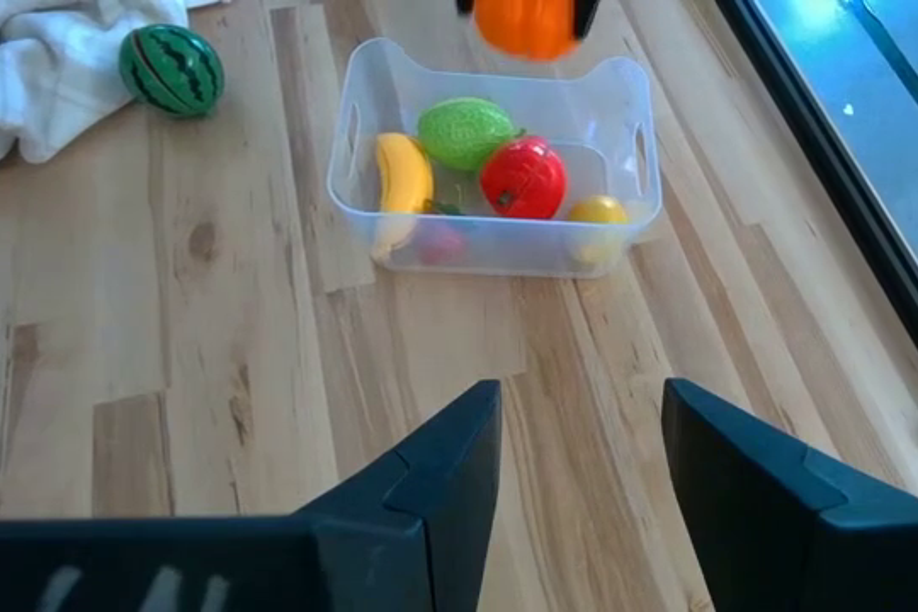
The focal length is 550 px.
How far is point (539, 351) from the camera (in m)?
0.37
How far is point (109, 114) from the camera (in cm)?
41.3
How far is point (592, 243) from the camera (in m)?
0.34
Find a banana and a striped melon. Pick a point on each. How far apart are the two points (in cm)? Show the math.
Banana: at (400, 158), depth ≈ 38.0 cm
Striped melon: at (170, 62), depth ≈ 38.5 cm
Difference in the image plane ≈ 17.9 cm
Depth difference = 38.5 − 38.0 = 0.5 cm
Straight-line distance = √(difference in the image plane² + depth difference²) = √(17.9² + 0.5²) = 17.9 cm
